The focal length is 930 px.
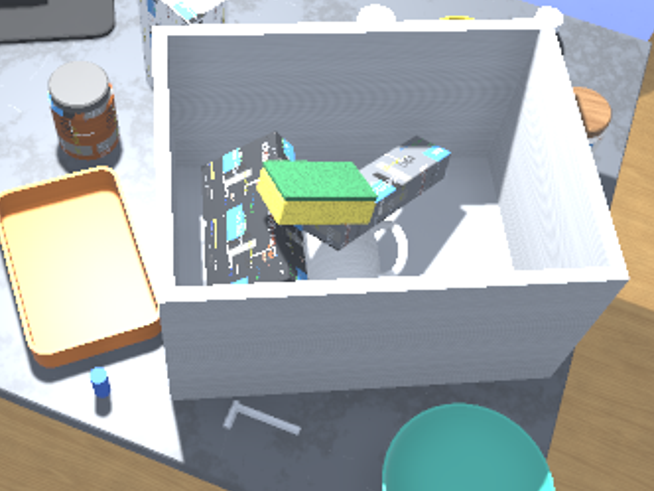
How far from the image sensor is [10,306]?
0.968 meters

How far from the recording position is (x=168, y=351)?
0.830m

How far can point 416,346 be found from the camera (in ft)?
2.881

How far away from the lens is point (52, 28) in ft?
3.784

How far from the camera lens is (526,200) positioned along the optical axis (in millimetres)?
1000

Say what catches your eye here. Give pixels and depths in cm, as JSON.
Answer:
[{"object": "bowl", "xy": [467, 490], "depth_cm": 91.4}, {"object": "jar", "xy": [83, 109], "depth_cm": 99.1}, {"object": "sponge", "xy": [316, 192], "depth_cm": 85.4}, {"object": "box", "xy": [392, 186], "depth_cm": 95.5}]

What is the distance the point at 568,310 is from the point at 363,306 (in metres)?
0.194

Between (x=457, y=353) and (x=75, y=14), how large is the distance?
2.143ft

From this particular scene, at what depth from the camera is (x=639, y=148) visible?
238.2 centimetres

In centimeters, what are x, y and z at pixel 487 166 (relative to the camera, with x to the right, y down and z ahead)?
(19.2, -9.4, 112.0)

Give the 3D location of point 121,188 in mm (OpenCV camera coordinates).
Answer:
(-227, -63, 1016)

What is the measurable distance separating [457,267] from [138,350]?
14.33 inches

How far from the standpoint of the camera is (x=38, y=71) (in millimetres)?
1129

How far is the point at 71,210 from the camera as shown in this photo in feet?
3.384
